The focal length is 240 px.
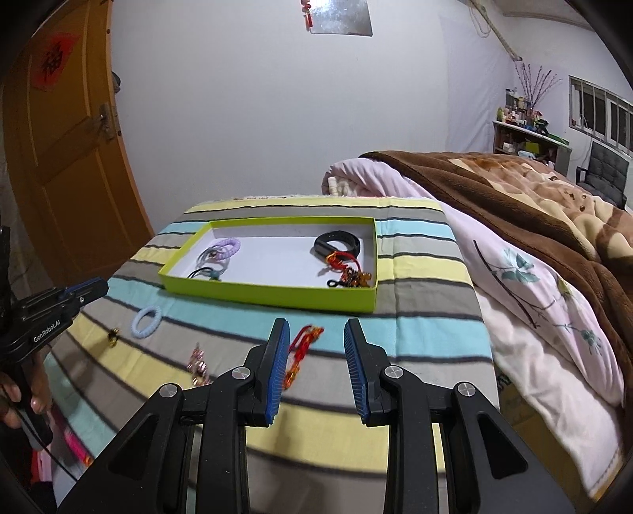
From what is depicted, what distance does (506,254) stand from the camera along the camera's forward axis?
35.0 centimetres

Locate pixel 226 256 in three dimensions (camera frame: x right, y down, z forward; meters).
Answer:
(-0.132, -0.014, 0.351)

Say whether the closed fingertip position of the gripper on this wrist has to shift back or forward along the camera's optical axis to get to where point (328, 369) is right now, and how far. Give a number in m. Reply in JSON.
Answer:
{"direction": "forward", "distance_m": 0.070}

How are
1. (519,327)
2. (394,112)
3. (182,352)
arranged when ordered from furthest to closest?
1. (394,112)
2. (519,327)
3. (182,352)

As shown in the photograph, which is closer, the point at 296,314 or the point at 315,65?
the point at 296,314

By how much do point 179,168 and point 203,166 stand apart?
0.148 m

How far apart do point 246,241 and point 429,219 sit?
0.312 metres

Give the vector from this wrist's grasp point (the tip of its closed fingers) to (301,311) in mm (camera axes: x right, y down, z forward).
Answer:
(-15, 13, 128)

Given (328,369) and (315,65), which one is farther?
(315,65)

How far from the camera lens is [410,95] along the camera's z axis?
1246 mm

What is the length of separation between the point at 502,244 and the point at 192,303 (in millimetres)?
537

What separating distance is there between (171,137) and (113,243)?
651mm

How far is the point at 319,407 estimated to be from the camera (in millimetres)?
172

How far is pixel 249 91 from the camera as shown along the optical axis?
1.026 m

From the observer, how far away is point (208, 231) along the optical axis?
1.297 feet

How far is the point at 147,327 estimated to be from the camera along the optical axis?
0.791ft

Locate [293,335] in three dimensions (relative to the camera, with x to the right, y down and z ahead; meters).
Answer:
(-0.021, 0.069, 0.234)

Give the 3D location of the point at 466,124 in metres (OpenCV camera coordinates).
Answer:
(1.254, -1.161, 1.469)

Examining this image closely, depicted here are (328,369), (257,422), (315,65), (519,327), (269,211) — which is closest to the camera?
(257,422)

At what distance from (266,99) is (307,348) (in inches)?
52.35

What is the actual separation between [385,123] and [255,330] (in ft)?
5.119

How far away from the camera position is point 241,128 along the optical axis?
1.139m

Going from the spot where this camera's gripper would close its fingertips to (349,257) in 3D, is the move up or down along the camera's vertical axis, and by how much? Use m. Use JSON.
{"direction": "up", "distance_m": 0.046}

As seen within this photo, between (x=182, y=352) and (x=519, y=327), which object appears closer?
(x=182, y=352)

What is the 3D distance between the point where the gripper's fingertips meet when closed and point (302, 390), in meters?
0.089

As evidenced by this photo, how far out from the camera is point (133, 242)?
0.966 metres

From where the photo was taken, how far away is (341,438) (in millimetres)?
148
